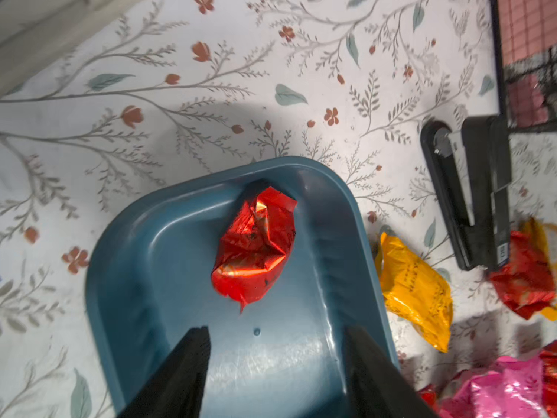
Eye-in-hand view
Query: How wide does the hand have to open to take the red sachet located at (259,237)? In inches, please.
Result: about 2.0 in
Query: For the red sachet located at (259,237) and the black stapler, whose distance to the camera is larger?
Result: the black stapler
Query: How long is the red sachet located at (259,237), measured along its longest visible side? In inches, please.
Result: about 3.2 in
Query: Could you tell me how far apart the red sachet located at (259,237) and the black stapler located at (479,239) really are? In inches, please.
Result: about 9.2 in
